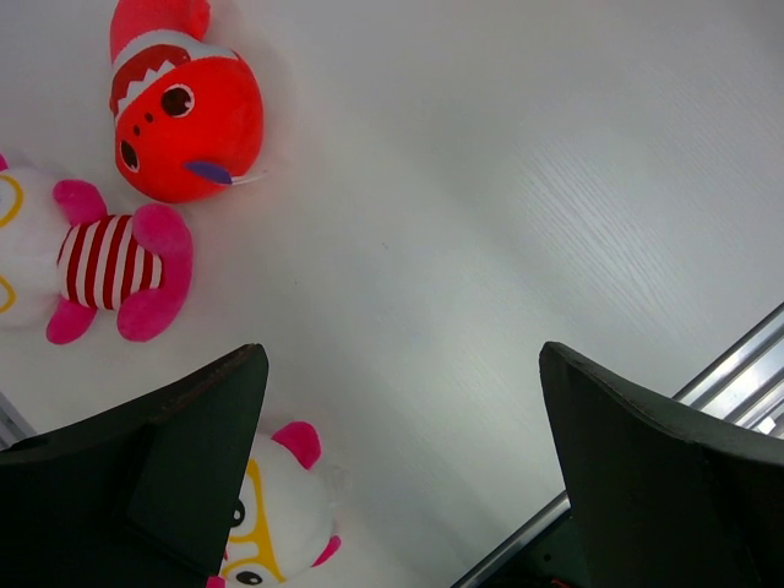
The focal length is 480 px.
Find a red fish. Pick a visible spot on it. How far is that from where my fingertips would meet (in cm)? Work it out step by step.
Where the fingertips would meet: pixel (401, 356), depth ≈ 14.9 cm
Red fish: pixel (186, 107), depth ≈ 33.1 cm
Ahead = object depth − fingertip depth = 33.1 − 14.9 = 18.2 cm
Right of the fingertips ≈ -14.9 cm
Down from the fingertips ≈ -15.0 cm
Distance = √(ahead² + right² + down²) = √(18.2² + (-14.9)² + (-15.0)²) = 27.9 cm
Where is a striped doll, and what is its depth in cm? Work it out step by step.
Pixel: (75, 257)
Edges: (58, 343), (101, 198)
Apparent size = √((101 − 58)² + (343 − 198)²) = 151 px
Actual size ≈ 11.8 cm
Distance = focal length × actual size ÷ apparent size = 480 × 11.8 ÷ 151 = 37.5 cm
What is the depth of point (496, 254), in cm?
42.6
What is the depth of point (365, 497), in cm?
42.9
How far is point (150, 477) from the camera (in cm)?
8.3
